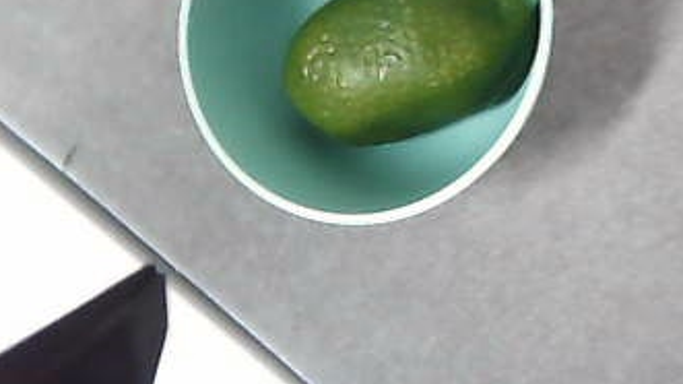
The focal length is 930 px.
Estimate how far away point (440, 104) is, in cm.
27.3
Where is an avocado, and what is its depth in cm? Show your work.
Pixel: (407, 48)
Opposite edges: (287, 95), (537, 6)
Size in pixels = √((537 − 287)² + (95 − 6)²) = 265 px
Actual size ≈ 8.3 cm
Distance = focal length × actual size / size in pixels = 930 × 8.3 / 265 = 29.1 cm
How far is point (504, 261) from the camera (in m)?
0.311
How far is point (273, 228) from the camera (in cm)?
33.9
